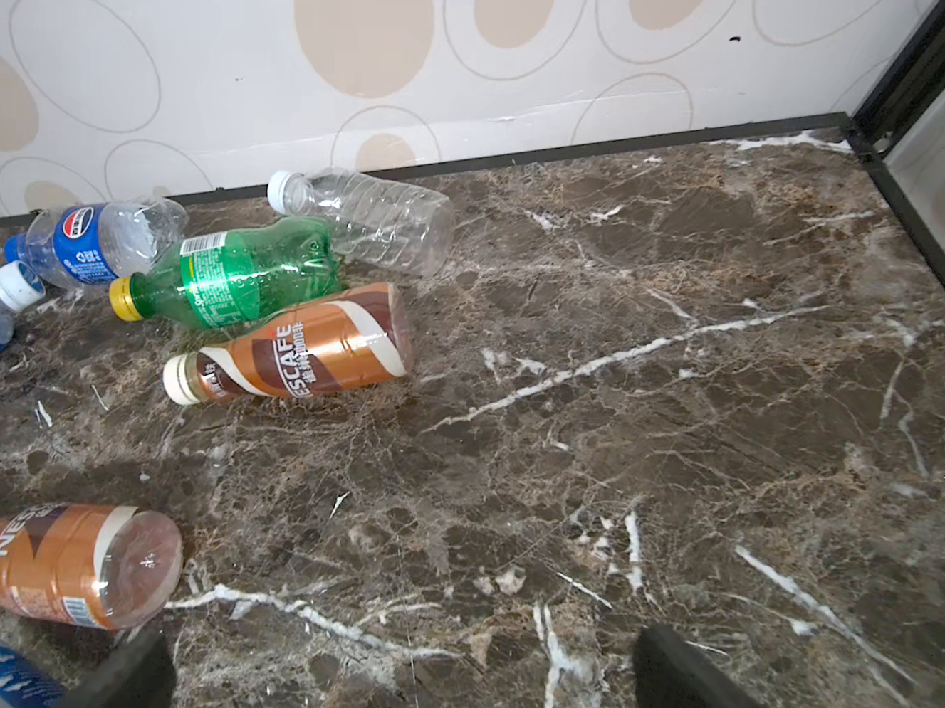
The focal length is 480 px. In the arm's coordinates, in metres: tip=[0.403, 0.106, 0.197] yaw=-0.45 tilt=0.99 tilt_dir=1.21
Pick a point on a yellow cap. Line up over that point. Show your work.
Yellow cap: at (121, 292)
Where the gripper would land: (446, 665)
Gap right in the picture ≈ -0.214 m
Gap up in the picture ≈ 0.219 m
Picture right, in the arm's axes = (cos(yaw), sin(yaw)) = (cos(-0.45), sin(-0.45)) = (0.900, -0.435)
Picture up, in the arm's axes = (-sin(yaw), cos(yaw)) = (0.435, 0.900)
Move = gap right × picture right + gap up × picture up = -0.214 × (0.900, -0.435) + 0.219 × (0.435, 0.900) = (-0.097, 0.290) m
New position = tip + move = (0.403, 0.106) + (-0.097, 0.290) = (0.306, 0.396) m
Length of the move = √((-0.097)² + 0.290²) = 0.306 m
Lined up to begin with (within 0.02 m)? 0.306 ≥ 0.02, so no
